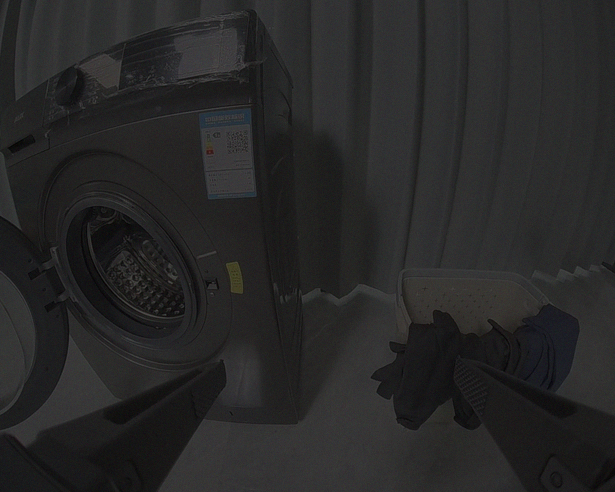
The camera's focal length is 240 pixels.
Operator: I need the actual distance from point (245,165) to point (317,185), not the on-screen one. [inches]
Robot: 25.3 inches.
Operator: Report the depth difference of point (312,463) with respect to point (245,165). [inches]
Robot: 7.1 inches.
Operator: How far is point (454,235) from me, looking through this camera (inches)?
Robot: 38.6 inches.
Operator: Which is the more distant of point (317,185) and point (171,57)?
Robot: Point (317,185).
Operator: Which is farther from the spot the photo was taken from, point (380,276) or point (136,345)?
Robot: Point (380,276).
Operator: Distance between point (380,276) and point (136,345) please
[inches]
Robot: 36.5 inches.
